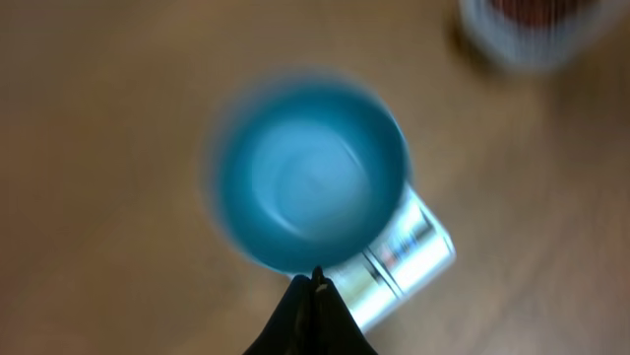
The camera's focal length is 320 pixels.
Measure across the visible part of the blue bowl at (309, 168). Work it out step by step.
Physical size ≈ 17.4 cm
Edges: (223, 132), (391, 214)
Size in the image = √((391 − 223)² + (214 − 132)²) = 187 px
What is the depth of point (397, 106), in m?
0.39
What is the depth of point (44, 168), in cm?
41.2
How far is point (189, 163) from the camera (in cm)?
39.6
